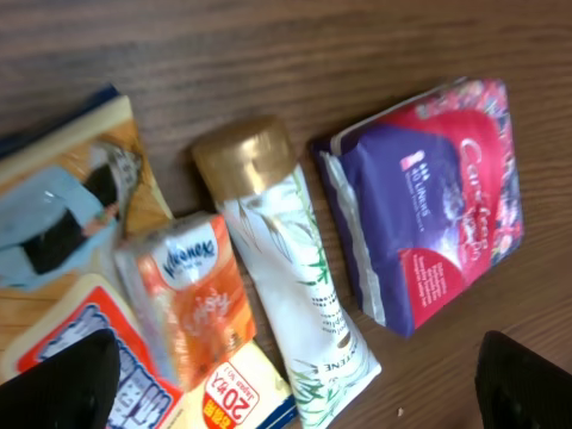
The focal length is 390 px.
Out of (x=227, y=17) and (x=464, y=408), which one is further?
(x=464, y=408)

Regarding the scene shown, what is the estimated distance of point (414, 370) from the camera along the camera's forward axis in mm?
331

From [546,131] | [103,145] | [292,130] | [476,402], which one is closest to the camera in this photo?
[103,145]

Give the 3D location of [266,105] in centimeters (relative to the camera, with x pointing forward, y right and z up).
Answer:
(22.9, -1.2, 6.4)

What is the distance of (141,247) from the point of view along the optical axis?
17.5 cm

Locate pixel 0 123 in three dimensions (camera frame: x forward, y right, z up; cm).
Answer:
(17.4, -12.8, 4.1)

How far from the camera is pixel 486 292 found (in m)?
0.36

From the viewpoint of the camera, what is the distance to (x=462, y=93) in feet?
0.76

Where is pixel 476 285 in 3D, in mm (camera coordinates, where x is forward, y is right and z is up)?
(350, 174, -65)

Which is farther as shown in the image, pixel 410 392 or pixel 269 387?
pixel 410 392

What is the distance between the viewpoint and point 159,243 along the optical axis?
6.97 inches

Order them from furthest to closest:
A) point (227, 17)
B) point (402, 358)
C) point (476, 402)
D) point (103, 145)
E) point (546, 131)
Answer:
point (476, 402), point (546, 131), point (402, 358), point (227, 17), point (103, 145)

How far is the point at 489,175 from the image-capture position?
24.3cm

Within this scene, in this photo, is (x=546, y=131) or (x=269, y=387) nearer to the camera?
(x=269, y=387)

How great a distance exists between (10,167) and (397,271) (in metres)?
0.19

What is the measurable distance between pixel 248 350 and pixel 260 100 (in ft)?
0.49

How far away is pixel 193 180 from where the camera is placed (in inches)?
8.55

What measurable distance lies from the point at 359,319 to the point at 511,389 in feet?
0.73

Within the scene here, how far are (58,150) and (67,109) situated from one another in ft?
0.15

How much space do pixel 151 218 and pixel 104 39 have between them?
0.09 m

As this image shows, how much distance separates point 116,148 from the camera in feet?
0.54

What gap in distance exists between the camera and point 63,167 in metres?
0.15
